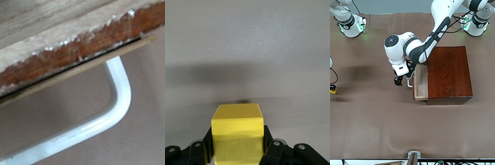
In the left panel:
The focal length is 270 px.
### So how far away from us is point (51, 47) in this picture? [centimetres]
10.0 centimetres or so.

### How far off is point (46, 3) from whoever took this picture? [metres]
Looks like 0.174 metres.

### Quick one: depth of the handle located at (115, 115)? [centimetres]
Estimated at 14.2 centimetres.

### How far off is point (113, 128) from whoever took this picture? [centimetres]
It's about 28.2 centimetres away.

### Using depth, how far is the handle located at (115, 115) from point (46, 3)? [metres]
approx 0.084 metres

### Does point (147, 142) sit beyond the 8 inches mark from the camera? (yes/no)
Yes

